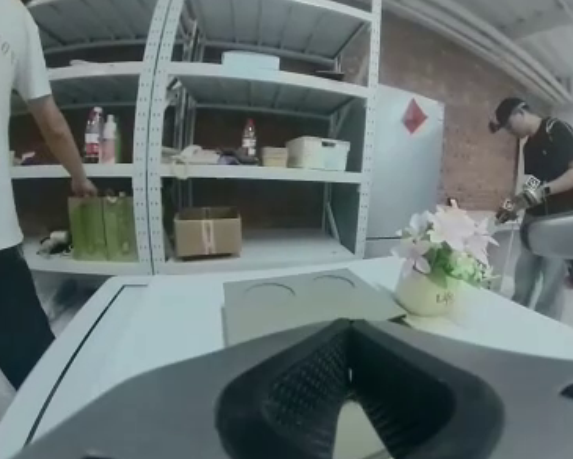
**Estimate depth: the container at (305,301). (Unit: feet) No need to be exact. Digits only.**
1

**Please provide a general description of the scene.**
The view looks across a white table, with dark gripper parts in the foreground and a potted arrangement of pale flowers on the right. Behind the table stand metal shelves holding boxes, bottles and other items, in front of a brick wall. A person on the left is reaching towards a green item on a shelf, while another person stands at the far right.

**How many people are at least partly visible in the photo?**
Two people are at least partly visible.

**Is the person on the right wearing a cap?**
Yes, a dark cap.

